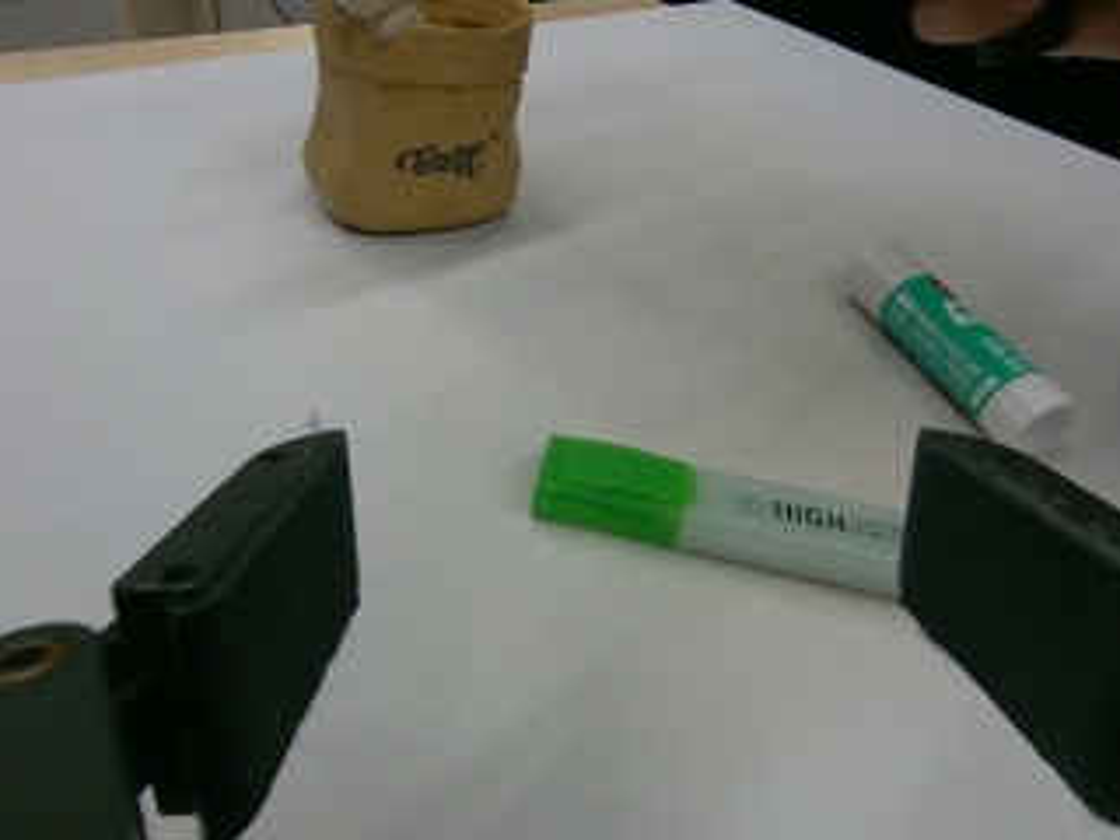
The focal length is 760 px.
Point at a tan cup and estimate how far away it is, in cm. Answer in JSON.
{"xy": [414, 134], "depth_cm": 26.4}
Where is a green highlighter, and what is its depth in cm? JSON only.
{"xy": [614, 488], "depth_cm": 19.6}
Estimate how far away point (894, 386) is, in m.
0.269
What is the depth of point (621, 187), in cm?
35.3
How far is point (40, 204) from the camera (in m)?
0.276
